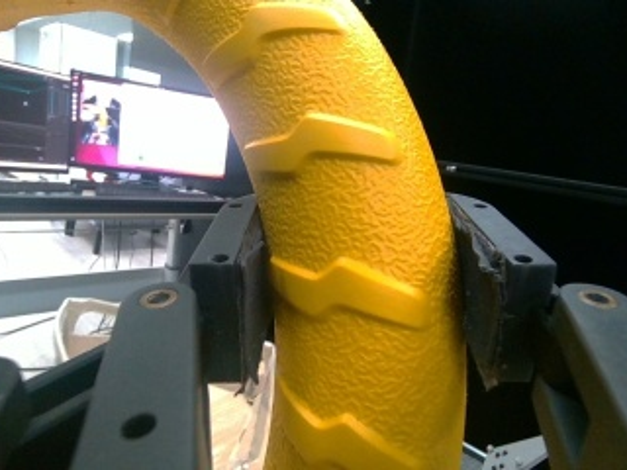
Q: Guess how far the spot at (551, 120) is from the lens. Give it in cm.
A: Around 109.7 centimeters
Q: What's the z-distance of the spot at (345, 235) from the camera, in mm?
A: Around 82 millimeters
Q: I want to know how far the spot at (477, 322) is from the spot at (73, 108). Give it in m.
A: Around 1.846 meters
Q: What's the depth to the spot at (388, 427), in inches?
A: Around 3.2 inches
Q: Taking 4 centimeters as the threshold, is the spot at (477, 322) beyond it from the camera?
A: Yes
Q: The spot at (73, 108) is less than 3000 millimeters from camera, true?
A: Yes
